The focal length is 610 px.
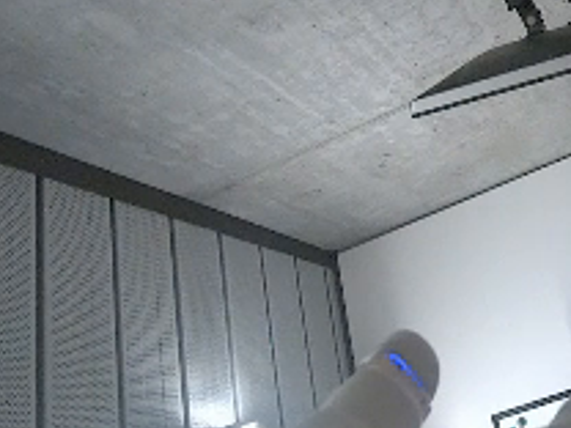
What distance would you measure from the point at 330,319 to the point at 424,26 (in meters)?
1.344

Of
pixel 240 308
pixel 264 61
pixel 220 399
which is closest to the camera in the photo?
pixel 264 61

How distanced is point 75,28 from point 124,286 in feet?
2.215

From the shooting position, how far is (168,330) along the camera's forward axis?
6.570 feet

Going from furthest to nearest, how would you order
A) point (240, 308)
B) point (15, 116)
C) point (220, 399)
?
point (240, 308) > point (220, 399) > point (15, 116)

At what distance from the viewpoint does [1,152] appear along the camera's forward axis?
1.832 meters

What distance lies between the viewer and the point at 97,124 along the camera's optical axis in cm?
186.2

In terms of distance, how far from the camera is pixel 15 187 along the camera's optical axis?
183.1 cm

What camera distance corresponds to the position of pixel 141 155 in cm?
200.6

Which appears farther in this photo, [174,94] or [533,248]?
[533,248]

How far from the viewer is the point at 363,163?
2138 millimetres

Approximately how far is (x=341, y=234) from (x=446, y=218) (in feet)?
1.450

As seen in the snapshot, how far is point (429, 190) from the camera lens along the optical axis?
7.838 feet

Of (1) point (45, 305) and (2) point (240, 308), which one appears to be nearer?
(1) point (45, 305)

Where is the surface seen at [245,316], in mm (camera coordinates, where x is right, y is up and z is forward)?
(-109, -321, 2249)

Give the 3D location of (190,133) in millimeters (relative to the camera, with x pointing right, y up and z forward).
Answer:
(-230, 205, 1921)

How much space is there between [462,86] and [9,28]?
102.1cm

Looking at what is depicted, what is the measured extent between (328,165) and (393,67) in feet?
1.684

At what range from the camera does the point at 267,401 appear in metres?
2.183

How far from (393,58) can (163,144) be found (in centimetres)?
69.2

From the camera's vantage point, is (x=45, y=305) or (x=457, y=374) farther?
(x=457, y=374)

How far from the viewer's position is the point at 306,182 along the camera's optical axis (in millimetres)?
2219

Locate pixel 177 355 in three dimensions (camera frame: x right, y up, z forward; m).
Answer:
(-0.276, -0.376, 1.991)
